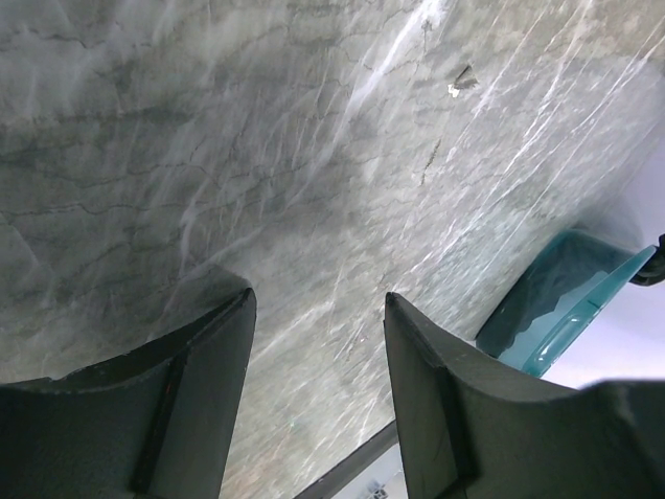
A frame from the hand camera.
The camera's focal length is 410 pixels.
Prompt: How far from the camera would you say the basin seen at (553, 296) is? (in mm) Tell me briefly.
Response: Close to 461 mm.

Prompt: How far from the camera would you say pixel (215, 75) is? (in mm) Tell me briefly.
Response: Close to 92 mm.

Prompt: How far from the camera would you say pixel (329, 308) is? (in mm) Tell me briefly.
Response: Close to 201 mm.

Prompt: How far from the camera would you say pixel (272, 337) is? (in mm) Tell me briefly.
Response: Close to 180 mm.

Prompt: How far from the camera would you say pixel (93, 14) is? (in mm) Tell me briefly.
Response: Close to 70 mm.

